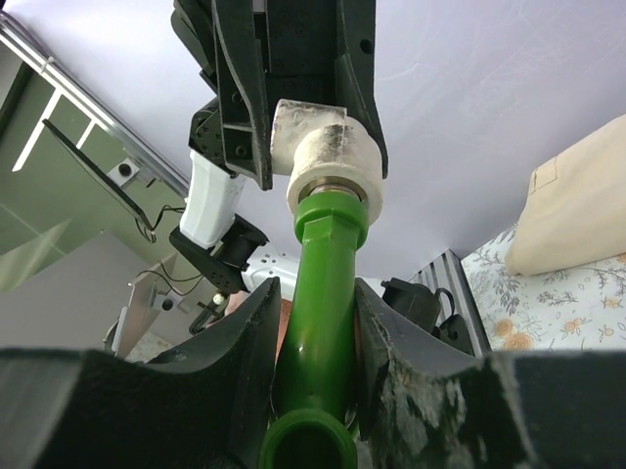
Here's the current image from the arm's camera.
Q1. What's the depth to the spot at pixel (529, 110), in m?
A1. 0.629 meters.

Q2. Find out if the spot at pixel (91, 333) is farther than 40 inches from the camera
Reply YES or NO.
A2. YES.

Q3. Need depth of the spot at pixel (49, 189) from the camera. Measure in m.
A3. 2.679 meters.

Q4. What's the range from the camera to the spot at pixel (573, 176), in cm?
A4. 53.7 centimeters.

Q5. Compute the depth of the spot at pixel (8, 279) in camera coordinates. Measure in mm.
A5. 3166 millimeters.

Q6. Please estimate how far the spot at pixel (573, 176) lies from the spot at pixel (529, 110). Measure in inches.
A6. 6.1 inches.

